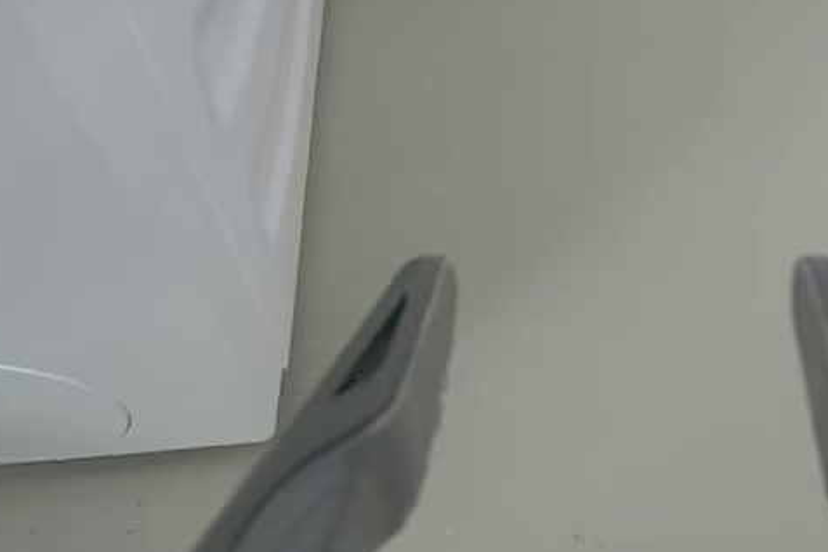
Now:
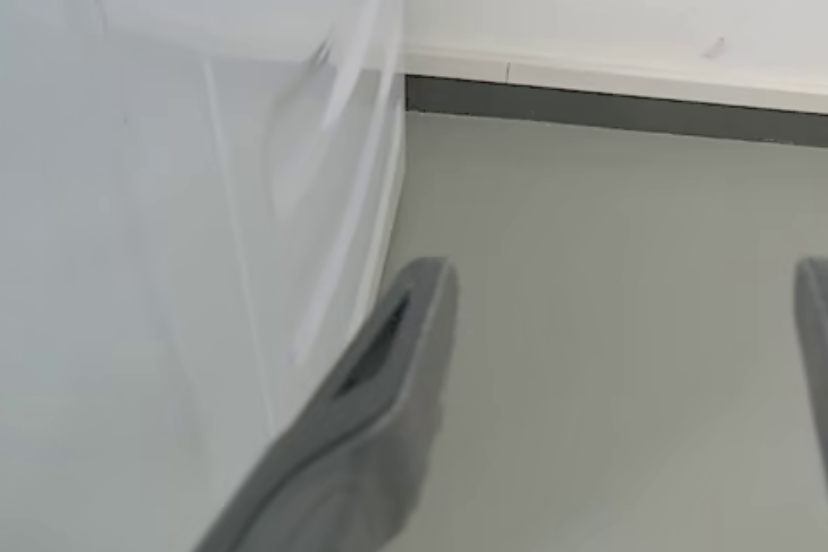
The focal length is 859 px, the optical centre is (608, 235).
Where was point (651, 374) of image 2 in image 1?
[607, 125]
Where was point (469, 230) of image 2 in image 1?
[404, 6]
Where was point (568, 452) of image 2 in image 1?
[530, 207]
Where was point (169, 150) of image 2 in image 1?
out of view
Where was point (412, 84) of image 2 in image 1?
out of view
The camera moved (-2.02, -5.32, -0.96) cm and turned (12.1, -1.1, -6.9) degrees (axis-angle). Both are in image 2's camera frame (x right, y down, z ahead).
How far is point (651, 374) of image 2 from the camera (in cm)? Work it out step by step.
In image 1: (607, 125)
Lens distortion: small
Corrected for the turn = (607, 125) rotated by (-12.1, 1.1, 6.9) degrees = (626, 308)
Disparity in y = 308 − 374 = -66 px
Pixels from centre = 308 − 235 = 73 px
Depth = (focal length × move down − pixels from centre × move ahead) / disparity = (859 × (-5.32) − 73 × (-0.96)) / (-66) = (-4569.88 − (-70.08)) / (-66) = -4499.8 / (-66) = 68.2 cm
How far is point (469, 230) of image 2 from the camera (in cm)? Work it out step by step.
In image 1: (404, 6)
Lens distortion: small
Corrected for the turn = (404, 6) rotated by (-12.1, 1.1, 6.9) degrees = (445, 172)
Disparity in y = 172 − 230 = -58 px
Pixels from centre = 172 − 235 = -63 px
Depth = (focal length × move down − pixels from centre × move ahead) / disparity = (859 × (-5.32) − (-63) × (-0.96)) / (-58) = (-4569.88 − 60.48) / (-58) = -4630.36 / (-58) = 79.8 cm
